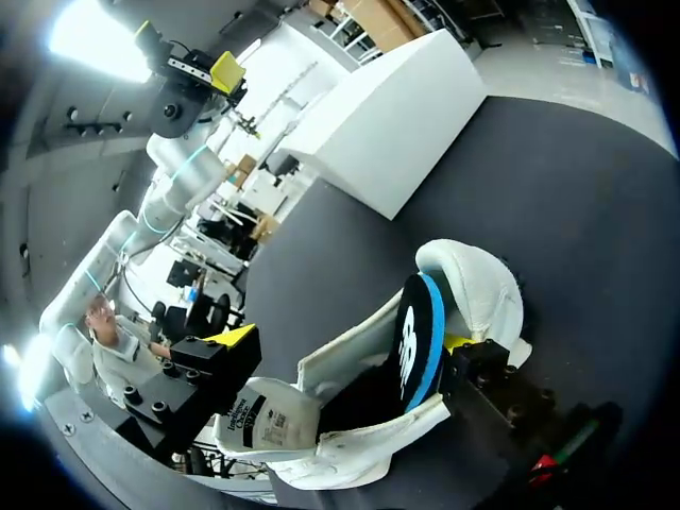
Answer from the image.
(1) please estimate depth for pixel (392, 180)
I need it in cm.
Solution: ~27.6 centimeters
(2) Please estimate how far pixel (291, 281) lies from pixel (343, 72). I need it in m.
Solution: ~5.062 meters
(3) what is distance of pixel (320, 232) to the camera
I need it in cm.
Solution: ~44.6 centimeters
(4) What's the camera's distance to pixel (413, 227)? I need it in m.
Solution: ~0.270 meters
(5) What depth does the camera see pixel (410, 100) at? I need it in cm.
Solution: ~22.9 centimeters
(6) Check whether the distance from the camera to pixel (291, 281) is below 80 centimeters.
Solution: yep
